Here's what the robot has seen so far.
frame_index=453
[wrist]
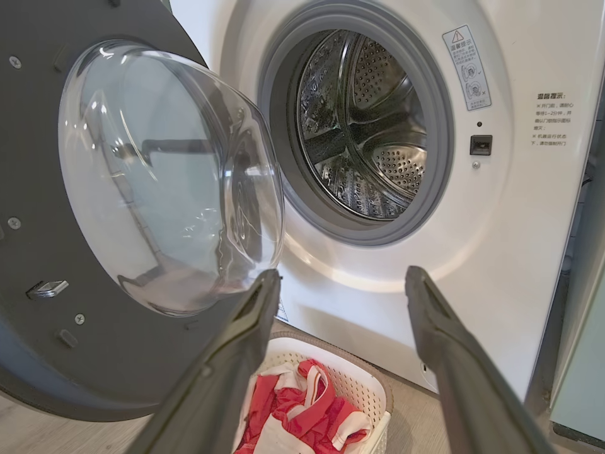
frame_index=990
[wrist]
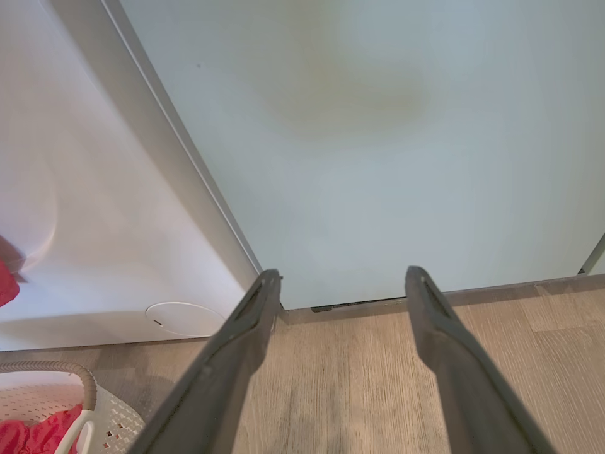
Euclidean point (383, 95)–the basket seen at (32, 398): 58.2 cm.
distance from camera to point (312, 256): 35.7 cm.
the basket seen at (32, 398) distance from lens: 44.0 cm.
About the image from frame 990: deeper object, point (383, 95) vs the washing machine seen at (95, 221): The washing machine seen at (95, 221).
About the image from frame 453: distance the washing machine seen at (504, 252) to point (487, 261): 2.6 cm.
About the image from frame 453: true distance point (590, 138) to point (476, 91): 11.3 cm.
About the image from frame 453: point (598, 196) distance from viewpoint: 27.5 cm.
